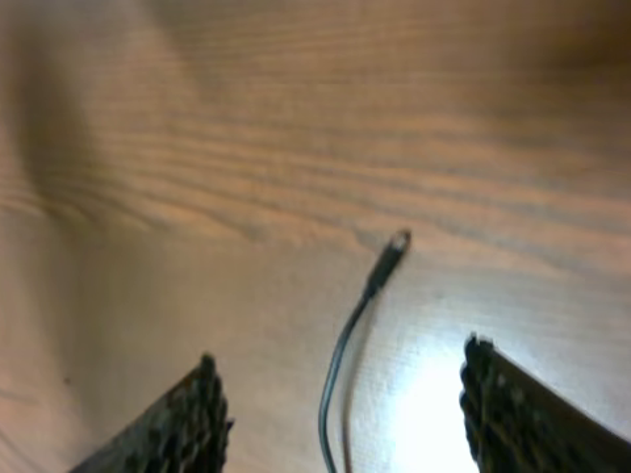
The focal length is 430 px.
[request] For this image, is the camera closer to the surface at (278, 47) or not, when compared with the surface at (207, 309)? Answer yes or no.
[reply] Yes.
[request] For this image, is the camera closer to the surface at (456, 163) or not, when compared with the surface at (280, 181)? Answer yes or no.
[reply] Yes.
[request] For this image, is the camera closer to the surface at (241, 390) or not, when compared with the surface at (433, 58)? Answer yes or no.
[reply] No.
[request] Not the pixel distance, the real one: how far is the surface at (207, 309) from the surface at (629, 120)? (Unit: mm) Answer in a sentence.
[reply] The segment joining the surface at (207, 309) and the surface at (629, 120) has a length of 256 millimeters.
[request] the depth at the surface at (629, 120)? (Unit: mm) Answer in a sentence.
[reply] The camera's distance to the surface at (629, 120) comes out to 168 millimeters.
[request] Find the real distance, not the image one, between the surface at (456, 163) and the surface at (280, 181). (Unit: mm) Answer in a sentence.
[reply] The estimated distance from the surface at (280, 181) to the surface at (456, 163) is 103 millimeters.
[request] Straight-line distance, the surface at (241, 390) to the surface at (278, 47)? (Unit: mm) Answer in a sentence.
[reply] As the crow flies, the surface at (241, 390) to the surface at (278, 47) is 216 millimeters.
